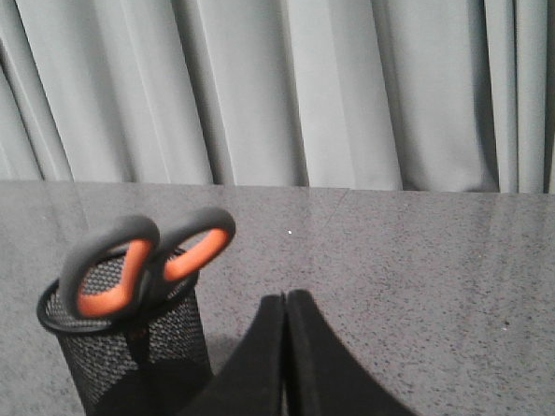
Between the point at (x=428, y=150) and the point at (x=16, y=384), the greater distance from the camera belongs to the point at (x=428, y=150).
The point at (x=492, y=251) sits 42 cm from the camera.
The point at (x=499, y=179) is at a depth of 55 cm.
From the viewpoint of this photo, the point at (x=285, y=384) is 9 cm away.
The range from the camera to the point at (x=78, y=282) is 18 cm.
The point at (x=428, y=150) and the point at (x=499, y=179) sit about 9 cm from each other.
